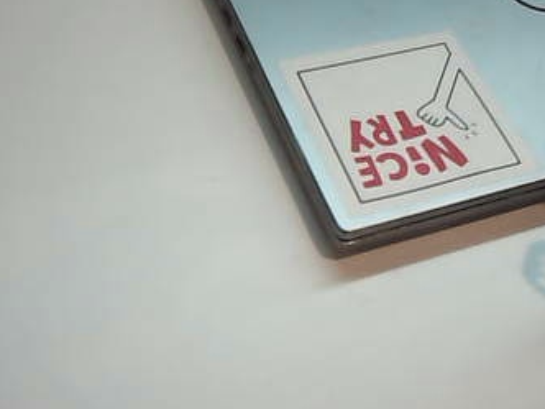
**Question:** Can you tell how far the spot at (388, 345) is from the camera (centimetres)?
**Answer:** Somewhere near 28.3 centimeters.

**Question:** What is the distance between the camera and the spot at (119, 349) (centimetres)?
**Answer:** Roughly 27.7 centimeters from the viewpoint.

**Question:** Camera-to-spot at (217, 243) range (centimetres)?
**Answer:** That's 30.6 centimeters.

**Question:** Is the spot at (27, 324) less than 21 centimeters out from the lens? Write 1 for yes and 0 for no.
**Answer:** 0

